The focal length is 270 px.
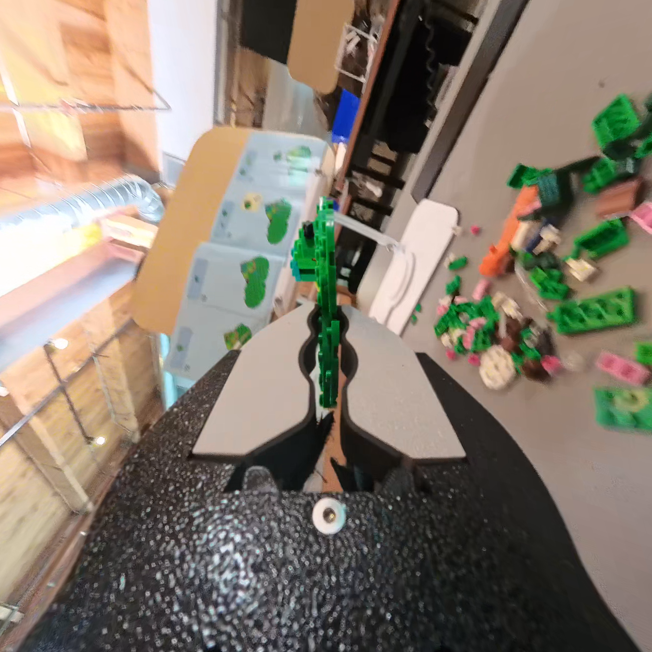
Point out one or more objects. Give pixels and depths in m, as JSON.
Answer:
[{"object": "flat green lego assembly", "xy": [323, 282], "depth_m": 0.109}, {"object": "grey table", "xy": [476, 176], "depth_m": 0.292}]

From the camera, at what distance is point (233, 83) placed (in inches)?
130.35

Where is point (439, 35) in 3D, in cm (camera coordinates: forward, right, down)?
(153.4, 63.9, -163.1)

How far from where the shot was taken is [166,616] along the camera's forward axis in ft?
0.127

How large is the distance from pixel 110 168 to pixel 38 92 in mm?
1216

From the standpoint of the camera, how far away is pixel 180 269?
0.387 m

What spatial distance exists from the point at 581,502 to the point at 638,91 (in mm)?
215

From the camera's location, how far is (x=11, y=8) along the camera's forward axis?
72.87 inches

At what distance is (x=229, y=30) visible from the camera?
287.9 cm

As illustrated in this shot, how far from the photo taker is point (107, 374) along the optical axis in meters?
4.223

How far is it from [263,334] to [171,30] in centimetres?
432.6

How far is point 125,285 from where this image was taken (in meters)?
4.135

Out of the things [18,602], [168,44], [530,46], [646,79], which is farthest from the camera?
[18,602]

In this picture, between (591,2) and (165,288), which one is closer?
(591,2)

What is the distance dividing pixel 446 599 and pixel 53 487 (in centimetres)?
592.8

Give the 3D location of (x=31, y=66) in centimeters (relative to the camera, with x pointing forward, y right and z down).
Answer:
(202.4, -218.2, -192.3)

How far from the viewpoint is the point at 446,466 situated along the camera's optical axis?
62 mm

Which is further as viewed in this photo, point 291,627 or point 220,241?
point 220,241
